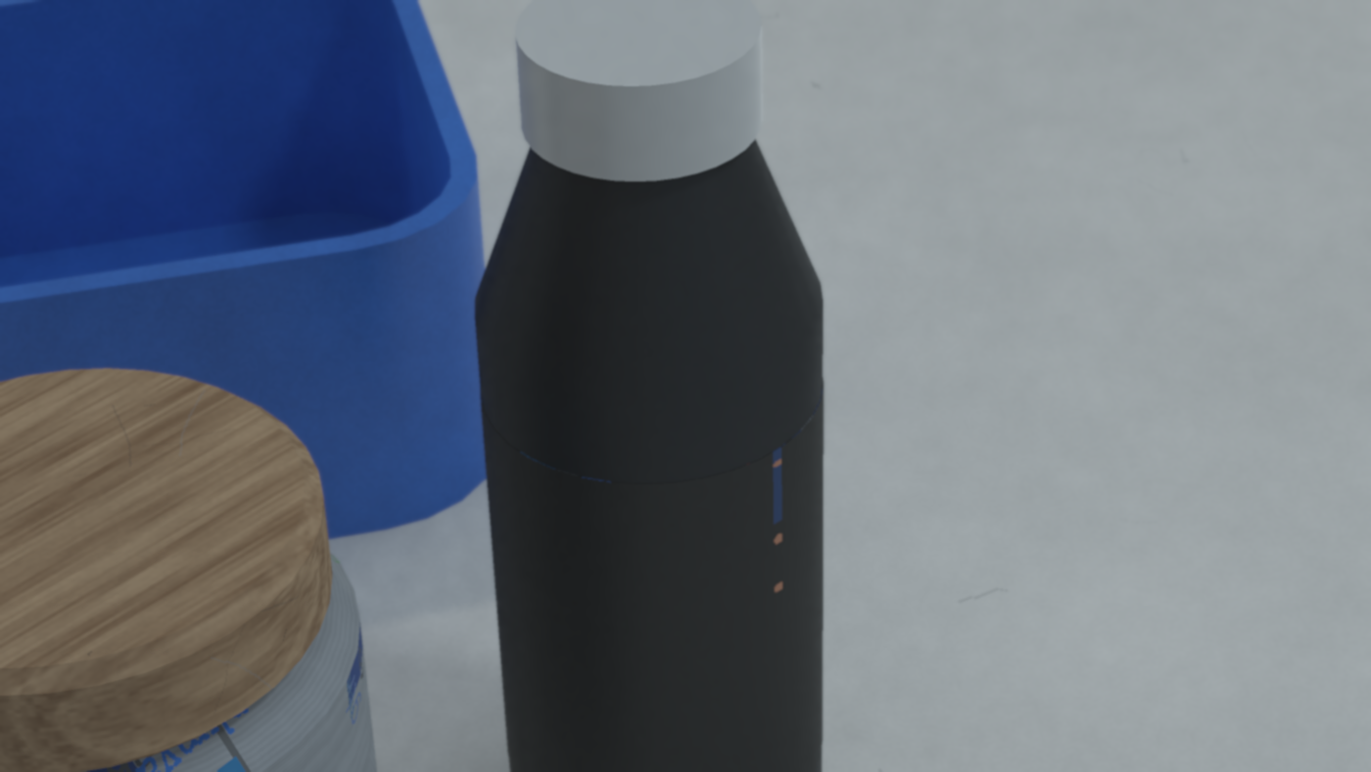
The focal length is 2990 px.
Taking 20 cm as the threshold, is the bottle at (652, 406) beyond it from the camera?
yes
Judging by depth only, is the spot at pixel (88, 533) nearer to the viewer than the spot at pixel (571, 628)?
yes
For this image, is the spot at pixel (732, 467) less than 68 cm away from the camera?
yes
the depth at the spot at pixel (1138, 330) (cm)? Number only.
53.8
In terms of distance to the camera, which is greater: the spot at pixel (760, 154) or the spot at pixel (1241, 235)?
spot at pixel (1241, 235)
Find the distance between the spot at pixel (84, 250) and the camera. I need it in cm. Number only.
56.3
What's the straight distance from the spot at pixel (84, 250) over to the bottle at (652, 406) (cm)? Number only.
22.5
